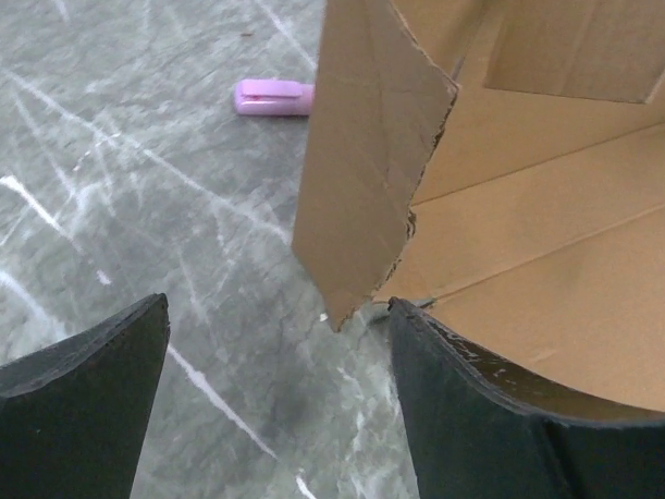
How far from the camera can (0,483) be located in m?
0.062

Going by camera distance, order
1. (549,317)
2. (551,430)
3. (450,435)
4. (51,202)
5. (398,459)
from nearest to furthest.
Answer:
(551,430), (450,435), (398,459), (51,202), (549,317)

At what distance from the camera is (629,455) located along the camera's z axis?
1.94 inches

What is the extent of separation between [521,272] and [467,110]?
0.383ft

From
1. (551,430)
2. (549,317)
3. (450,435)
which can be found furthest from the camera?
(549,317)

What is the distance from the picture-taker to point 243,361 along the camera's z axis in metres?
0.232

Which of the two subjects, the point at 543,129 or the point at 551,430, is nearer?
the point at 551,430

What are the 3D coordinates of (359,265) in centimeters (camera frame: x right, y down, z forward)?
(1.1, 0.6, 19.1)

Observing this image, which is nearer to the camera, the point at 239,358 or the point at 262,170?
the point at 239,358

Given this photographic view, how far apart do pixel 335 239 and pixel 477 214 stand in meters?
0.143

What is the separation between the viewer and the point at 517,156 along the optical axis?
1.015 ft

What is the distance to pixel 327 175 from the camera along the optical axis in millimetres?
188

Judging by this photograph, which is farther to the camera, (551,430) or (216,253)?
(216,253)

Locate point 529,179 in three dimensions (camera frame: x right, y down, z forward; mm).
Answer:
(134, -48, 331)

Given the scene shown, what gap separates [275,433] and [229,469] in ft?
0.086

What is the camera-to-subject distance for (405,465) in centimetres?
22.6

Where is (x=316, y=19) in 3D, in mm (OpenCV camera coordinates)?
(-14, -192, 390)

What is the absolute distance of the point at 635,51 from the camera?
0.430 feet

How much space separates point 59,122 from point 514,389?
29.9 cm

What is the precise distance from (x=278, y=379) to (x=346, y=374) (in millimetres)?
36

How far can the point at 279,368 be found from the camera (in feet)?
0.771

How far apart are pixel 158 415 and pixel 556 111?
267 mm

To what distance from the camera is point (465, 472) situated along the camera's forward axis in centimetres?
8.5
